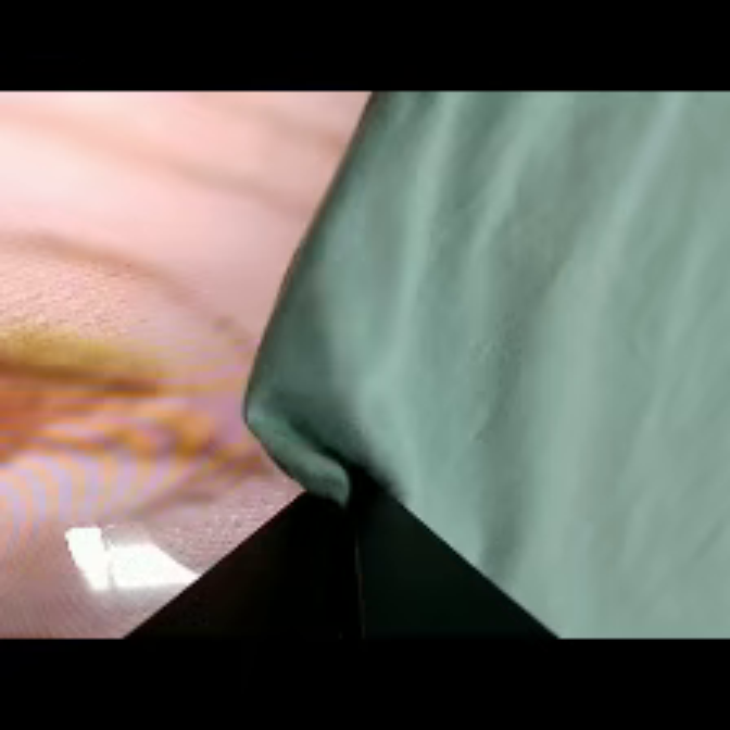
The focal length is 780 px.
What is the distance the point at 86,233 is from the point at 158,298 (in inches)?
0.77

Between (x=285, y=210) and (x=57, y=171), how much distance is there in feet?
0.149

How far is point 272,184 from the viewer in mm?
162

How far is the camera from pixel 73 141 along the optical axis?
5.69 inches

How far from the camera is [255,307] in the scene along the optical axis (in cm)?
17.2

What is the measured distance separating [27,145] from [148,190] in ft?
0.075

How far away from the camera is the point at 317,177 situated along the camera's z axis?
0.164m

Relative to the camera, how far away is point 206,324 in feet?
0.557

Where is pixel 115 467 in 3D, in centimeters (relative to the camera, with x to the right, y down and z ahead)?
(-5.1, 2.0, 17.8)

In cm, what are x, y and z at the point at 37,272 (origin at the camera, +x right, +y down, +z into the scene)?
(-5.9, -2.1, 15.3)

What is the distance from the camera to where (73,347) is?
162 mm

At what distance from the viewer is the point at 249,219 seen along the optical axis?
0.535ft

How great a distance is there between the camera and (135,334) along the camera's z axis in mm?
165

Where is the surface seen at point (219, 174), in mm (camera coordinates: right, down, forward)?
(-24, -41, 157)

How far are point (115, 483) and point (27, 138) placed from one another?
3.08 inches

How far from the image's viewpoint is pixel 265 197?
162 mm

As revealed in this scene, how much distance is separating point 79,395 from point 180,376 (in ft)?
0.071
